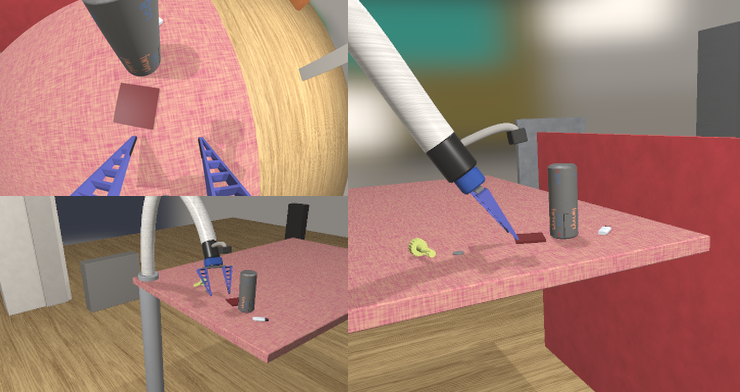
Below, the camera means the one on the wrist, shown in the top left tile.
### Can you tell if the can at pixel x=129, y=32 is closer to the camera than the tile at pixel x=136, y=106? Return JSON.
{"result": true}

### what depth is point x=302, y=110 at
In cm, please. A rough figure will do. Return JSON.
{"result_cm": 106}

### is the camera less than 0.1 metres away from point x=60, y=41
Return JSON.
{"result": false}

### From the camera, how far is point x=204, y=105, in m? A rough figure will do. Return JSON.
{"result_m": 0.18}

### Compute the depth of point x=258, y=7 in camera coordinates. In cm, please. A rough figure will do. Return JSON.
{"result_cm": 129}

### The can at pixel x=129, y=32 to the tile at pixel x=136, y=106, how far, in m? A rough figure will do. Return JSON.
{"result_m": 0.10}

